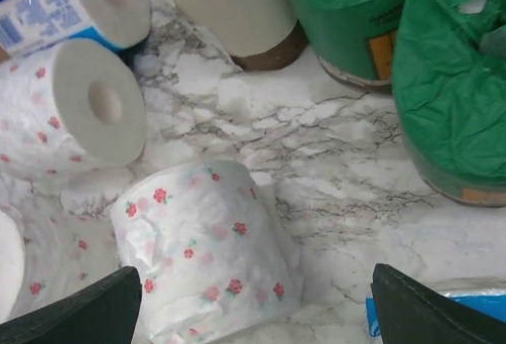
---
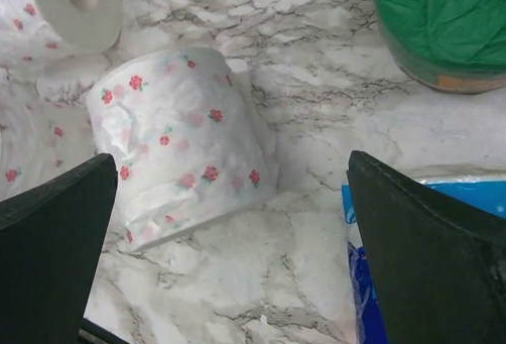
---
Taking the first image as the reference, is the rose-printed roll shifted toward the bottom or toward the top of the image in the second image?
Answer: toward the top
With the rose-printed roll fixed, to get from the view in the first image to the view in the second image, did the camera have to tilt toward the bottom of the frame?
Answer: yes
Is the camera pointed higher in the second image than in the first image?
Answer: no
